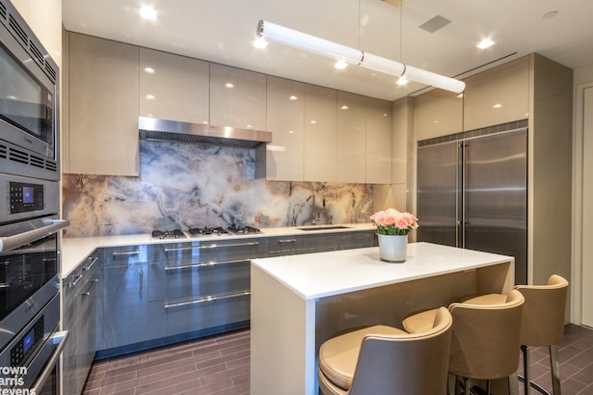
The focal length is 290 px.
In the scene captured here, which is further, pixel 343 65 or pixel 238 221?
pixel 238 221

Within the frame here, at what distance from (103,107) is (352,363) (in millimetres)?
2781

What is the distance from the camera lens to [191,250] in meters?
2.68

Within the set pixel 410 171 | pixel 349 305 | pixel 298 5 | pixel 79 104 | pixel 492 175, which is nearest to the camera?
pixel 349 305

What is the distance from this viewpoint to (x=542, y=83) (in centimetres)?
274

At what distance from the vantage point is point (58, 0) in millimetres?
1422

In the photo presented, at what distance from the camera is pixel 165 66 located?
276cm

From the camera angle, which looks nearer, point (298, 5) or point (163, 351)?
point (298, 5)

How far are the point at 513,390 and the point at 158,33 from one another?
3483 millimetres

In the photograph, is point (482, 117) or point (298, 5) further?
point (482, 117)

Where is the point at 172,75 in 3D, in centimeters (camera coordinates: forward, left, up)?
(278, 119, 117)

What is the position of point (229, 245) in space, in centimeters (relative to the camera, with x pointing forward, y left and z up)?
(284, 66, -47)

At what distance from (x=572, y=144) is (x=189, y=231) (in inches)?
165

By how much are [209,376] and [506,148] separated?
3393mm

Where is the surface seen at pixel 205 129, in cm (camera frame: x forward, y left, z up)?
(272, 85, 64)

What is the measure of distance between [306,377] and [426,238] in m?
3.01

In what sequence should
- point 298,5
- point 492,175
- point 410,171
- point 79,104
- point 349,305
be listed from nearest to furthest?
point 349,305 → point 298,5 → point 79,104 → point 492,175 → point 410,171

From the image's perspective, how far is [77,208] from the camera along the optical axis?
9.10 ft

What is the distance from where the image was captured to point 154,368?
91.6 inches

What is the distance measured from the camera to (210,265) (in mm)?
2765

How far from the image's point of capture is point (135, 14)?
2202mm

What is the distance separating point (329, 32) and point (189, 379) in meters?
2.94

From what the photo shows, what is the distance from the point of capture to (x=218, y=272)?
111 inches
